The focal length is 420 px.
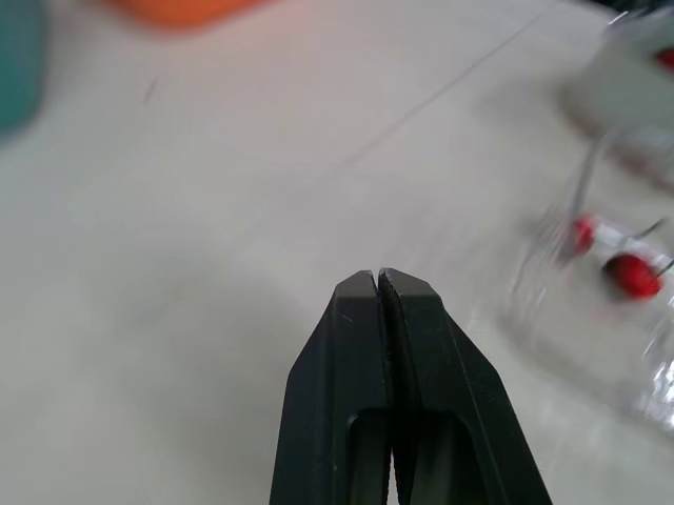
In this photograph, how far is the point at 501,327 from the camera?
239 mm

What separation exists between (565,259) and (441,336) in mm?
253

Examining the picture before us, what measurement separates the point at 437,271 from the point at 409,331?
19.7cm

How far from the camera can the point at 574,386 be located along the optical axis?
22.5 centimetres

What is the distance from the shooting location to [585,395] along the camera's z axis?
22.3cm

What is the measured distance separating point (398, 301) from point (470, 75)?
41.1 cm

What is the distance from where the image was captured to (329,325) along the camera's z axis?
7.1 cm

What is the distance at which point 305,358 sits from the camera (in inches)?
2.69

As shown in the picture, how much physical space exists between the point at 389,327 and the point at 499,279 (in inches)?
8.23

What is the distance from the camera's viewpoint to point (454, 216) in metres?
0.291

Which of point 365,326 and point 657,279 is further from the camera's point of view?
point 657,279

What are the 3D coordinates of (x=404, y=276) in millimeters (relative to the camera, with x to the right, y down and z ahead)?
(13, 5, 84)

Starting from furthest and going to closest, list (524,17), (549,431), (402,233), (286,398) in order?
(524,17)
(402,233)
(549,431)
(286,398)

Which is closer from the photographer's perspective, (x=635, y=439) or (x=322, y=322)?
(x=322, y=322)

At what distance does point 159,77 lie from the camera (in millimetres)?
342

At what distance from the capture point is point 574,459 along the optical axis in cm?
20.1

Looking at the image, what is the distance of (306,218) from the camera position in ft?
0.884

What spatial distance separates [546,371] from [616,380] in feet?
0.140

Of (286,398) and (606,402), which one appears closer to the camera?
(286,398)

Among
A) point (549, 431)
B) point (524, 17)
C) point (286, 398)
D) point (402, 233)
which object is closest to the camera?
point (286, 398)

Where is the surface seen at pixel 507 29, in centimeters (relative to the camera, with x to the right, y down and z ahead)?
(20.3, -26.9, 50.1)

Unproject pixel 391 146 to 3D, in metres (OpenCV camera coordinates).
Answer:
(0.040, -0.083, 0.329)
